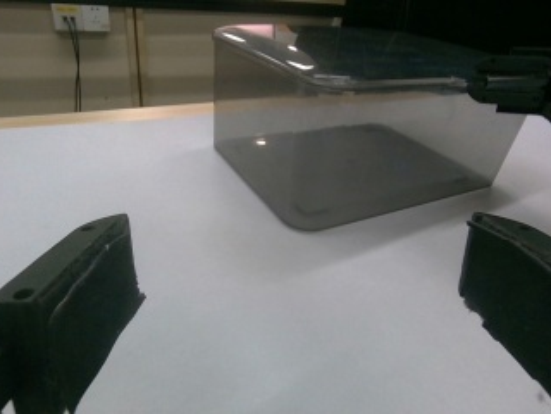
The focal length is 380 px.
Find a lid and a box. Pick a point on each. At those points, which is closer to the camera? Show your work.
Lid: at (340, 57), depth ≈ 25.0 cm
Box: at (359, 137), depth ≈ 22.6 cm
Compare the depths: 22.6 < 25.0
Closer to the camera: box
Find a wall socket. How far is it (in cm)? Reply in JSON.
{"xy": [90, 16], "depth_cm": 122.6}
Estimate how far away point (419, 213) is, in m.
0.291
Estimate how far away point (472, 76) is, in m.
0.241
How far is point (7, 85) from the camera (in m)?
1.232
